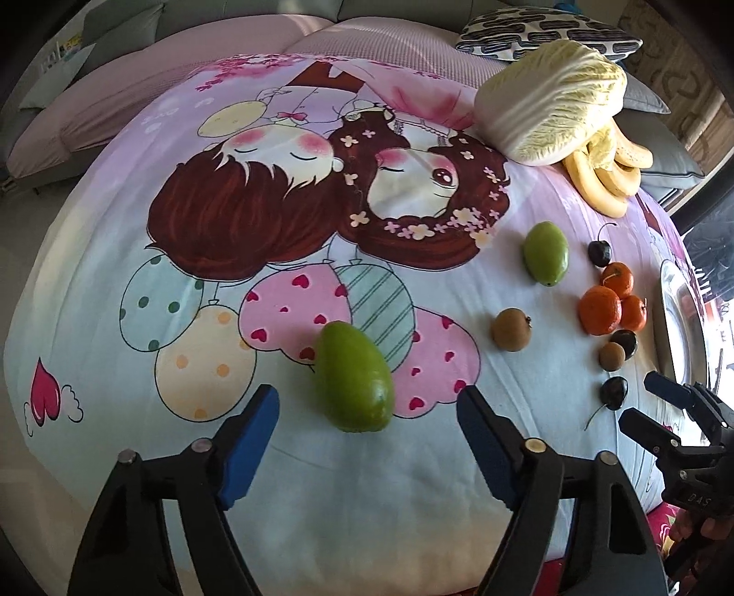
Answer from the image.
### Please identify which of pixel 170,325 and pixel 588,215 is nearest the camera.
Pixel 170,325, I think.

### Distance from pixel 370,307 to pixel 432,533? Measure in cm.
About 13.7 centimetres, straight-line.

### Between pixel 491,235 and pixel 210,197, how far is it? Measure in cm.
Somewhere around 20.6 centimetres.

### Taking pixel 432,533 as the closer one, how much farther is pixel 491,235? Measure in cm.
Pixel 491,235 is farther by 7.5 centimetres.

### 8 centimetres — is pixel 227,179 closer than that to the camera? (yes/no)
No

